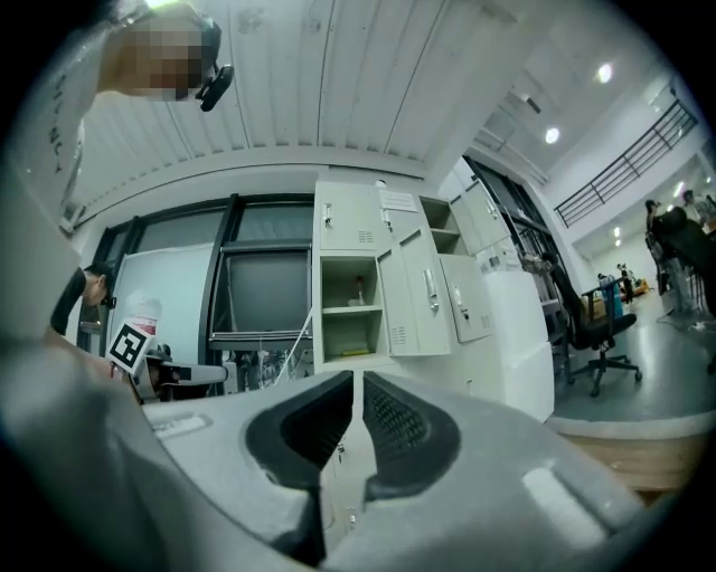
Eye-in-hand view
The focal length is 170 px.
What's the depth to the spot at pixel [413, 306] in feet? 1.9 ft
What's the z-distance of the spot at pixel [450, 337] from the camera in feet? 1.5 ft
From the camera's point of view, which is nearer: the spot at pixel [341, 326] or the spot at pixel [283, 260]? The spot at pixel [341, 326]
Please tell me the depth of the spot at pixel [317, 139] as seen from the camera. Use feet. 4.6 ft
